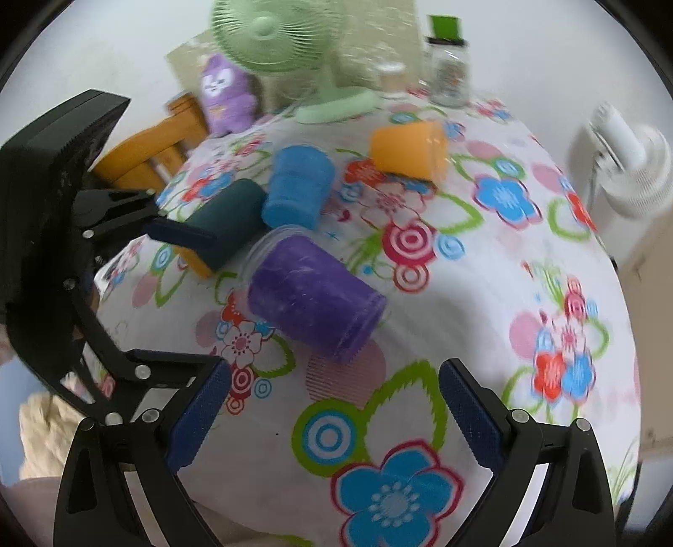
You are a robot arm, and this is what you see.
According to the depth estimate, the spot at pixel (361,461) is 0.14 meters from the camera.
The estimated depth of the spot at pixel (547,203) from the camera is 0.21 meters.
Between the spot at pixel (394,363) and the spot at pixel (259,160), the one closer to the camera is the spot at pixel (394,363).
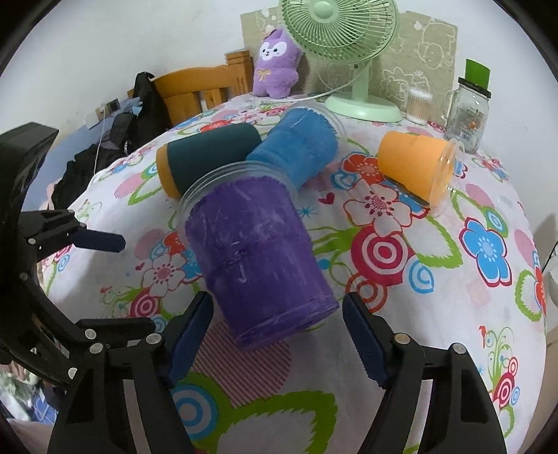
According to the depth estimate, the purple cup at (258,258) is 0.09 meters from the camera.
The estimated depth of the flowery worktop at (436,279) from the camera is 0.13 meters.
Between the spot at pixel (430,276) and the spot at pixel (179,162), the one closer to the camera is the spot at pixel (430,276).
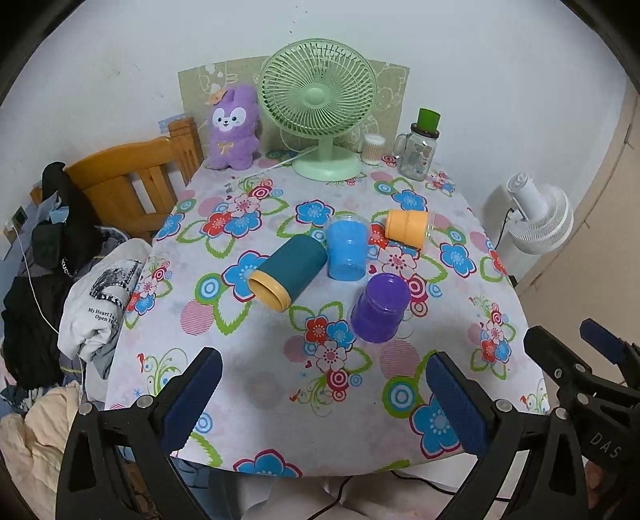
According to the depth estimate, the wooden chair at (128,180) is 0.60 meters from the camera.
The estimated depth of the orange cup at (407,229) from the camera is 0.38 meters.
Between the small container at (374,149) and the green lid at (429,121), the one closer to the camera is the green lid.
